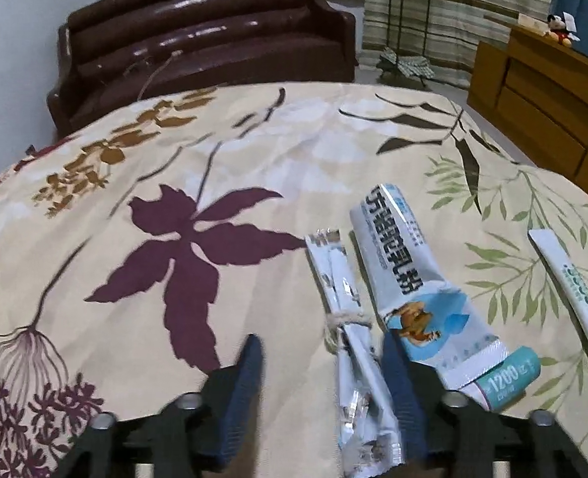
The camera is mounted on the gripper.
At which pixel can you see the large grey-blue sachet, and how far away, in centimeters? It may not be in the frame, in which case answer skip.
x=397, y=269, 12.9 centimetres
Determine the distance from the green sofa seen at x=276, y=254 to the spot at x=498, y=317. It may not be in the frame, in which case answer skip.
skip
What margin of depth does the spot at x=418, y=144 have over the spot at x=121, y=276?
6.9 centimetres.
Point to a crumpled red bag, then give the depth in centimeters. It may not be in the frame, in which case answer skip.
skip
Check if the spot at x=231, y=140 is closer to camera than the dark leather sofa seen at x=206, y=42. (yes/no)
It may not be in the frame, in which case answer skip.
Yes.
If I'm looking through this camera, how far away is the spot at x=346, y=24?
158.6 centimetres.
